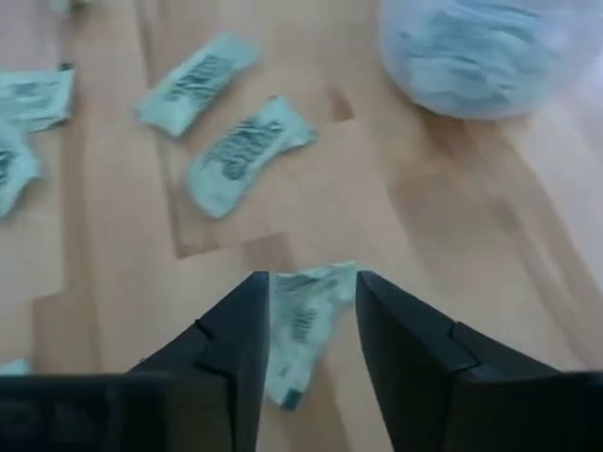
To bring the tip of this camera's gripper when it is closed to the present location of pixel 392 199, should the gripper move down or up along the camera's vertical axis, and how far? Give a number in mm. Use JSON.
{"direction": "up", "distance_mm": 29}

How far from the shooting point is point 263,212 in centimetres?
16.3

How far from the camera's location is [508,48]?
0.554 feet

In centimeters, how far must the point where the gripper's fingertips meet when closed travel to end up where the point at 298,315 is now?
3.4

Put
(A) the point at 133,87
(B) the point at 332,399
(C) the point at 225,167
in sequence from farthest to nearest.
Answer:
(A) the point at 133,87
(C) the point at 225,167
(B) the point at 332,399

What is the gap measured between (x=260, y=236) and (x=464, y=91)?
0.099 metres

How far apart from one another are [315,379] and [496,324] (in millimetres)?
65

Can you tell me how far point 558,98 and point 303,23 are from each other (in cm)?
12.4

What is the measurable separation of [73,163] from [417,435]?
0.169m

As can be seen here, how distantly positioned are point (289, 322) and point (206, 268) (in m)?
0.039

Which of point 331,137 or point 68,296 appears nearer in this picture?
point 68,296

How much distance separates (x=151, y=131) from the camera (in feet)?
0.591

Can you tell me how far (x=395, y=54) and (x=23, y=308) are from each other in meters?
0.179

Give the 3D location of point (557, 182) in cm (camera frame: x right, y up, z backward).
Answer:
(10.2, 1.7, -16.7)

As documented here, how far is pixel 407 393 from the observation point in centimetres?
8.0

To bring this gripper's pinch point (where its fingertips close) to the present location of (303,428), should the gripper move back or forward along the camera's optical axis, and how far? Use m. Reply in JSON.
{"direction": "forward", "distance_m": 0.021}

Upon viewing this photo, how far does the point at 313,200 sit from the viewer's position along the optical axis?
6.48 inches

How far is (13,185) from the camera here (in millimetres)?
162

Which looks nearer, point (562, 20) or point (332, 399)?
point (332, 399)

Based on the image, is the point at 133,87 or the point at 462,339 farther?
the point at 133,87

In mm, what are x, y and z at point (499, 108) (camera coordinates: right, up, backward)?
(79, 47, -167)

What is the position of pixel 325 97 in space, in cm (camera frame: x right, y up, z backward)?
(1.1, 5.8, -18.6)

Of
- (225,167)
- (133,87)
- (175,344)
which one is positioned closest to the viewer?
(175,344)

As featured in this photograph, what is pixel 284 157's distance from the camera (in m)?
0.173

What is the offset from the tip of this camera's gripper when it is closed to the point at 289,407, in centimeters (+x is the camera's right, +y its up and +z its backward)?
(-0.9, -4.0, -2.2)

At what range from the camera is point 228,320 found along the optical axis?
0.076 metres

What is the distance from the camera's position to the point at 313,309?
5.61 inches
